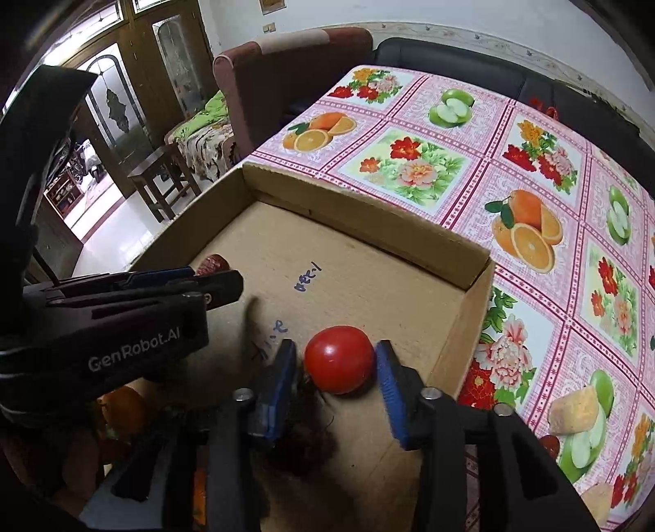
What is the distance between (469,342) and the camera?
10.0cm

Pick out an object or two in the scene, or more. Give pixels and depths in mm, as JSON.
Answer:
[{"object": "red tomato", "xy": [339, 360], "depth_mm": 97}]

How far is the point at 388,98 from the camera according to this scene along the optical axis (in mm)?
253

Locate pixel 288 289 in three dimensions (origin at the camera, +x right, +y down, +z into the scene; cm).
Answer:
(-2.9, 0.5, 15.8)

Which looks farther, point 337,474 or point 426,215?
point 426,215

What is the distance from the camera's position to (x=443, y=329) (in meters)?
0.135

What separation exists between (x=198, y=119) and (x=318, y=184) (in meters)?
2.157

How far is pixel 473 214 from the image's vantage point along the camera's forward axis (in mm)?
177

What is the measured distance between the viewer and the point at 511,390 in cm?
11.1

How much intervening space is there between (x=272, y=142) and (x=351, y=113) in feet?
0.344

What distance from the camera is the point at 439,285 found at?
15.1 centimetres

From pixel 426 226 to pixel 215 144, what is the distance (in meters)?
1.605

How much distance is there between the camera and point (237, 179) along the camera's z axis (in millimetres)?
191

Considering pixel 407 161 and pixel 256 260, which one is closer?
pixel 256 260

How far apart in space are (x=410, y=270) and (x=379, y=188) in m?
0.087

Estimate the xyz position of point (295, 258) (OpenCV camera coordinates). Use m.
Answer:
(-0.026, -0.016, 0.171)

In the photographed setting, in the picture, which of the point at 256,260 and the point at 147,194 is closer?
the point at 256,260

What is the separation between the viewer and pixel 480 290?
11.8 cm
